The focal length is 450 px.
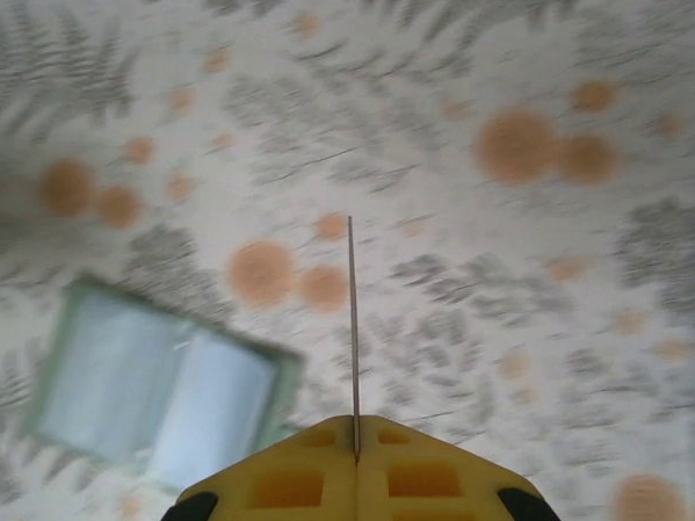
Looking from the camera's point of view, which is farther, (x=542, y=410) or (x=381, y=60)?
(x=381, y=60)

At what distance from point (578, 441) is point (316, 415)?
152mm

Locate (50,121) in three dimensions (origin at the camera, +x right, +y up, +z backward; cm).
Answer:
(-20.2, 9.5, -30.7)

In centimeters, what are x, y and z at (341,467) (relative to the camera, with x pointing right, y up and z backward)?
(-0.1, -3.2, -7.0)

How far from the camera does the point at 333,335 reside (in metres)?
0.275

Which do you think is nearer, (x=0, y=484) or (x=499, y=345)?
(x=499, y=345)

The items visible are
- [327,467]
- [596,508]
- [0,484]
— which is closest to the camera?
[327,467]

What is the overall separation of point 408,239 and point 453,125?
0.245 feet

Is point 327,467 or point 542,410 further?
point 542,410

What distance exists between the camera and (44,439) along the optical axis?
0.291 m

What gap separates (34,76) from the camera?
311mm

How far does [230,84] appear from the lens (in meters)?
0.295

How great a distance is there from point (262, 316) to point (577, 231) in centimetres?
19.5

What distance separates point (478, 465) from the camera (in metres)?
0.069

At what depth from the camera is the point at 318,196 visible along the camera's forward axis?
283mm

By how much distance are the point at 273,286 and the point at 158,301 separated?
0.076 metres

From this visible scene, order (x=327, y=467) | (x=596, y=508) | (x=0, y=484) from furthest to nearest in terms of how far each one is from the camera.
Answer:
(x=0, y=484), (x=596, y=508), (x=327, y=467)

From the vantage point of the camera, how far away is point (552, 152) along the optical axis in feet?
0.882

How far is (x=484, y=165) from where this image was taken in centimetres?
27.3

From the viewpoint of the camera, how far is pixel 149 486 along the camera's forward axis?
11.06 inches

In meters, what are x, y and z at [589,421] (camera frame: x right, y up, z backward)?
(0.139, -0.092, -0.255)

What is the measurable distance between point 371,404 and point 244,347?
0.086 meters

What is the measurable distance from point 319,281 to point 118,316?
133 mm
